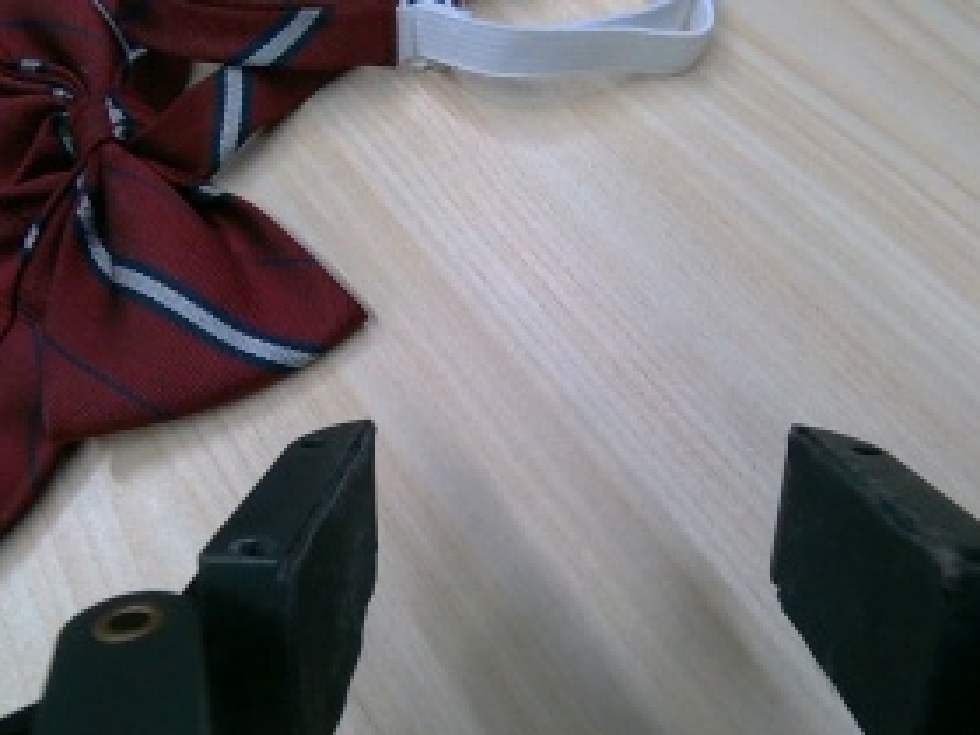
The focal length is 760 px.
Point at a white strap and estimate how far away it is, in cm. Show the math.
Location: (649, 43)
Endpoints: (400, 38), (708, 38)
Size in pixels = 708 − 400 = 308 px
True size ≈ 6.7 cm
Depth = focal length × true size / size in pixels = 760 × 6.7 / 308 = 16.5 cm
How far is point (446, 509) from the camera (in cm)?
13.3
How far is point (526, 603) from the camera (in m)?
0.13
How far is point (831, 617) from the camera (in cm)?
8.5
